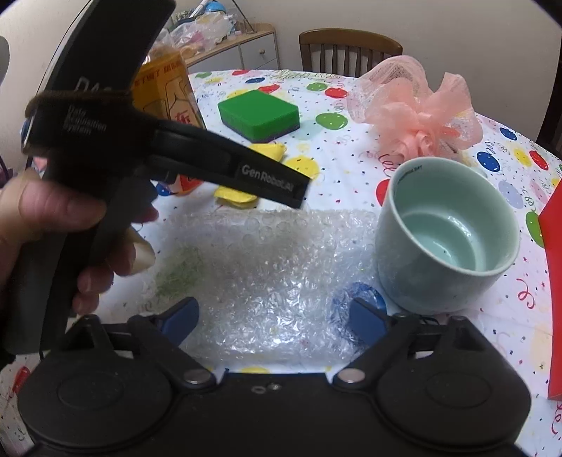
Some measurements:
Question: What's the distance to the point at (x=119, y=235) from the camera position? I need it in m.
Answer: It's about 0.124 meters away.

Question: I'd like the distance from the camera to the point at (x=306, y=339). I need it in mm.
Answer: The camera is 155 millimeters from the point at (x=306, y=339).

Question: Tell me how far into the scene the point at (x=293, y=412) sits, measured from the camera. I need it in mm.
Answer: The camera is 45 millimeters from the point at (x=293, y=412).

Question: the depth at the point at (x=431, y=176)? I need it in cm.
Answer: 14.6 centimeters or so.

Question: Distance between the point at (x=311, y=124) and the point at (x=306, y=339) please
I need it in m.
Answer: Looks like 0.266 meters.

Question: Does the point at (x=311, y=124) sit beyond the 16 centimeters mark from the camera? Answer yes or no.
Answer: Yes

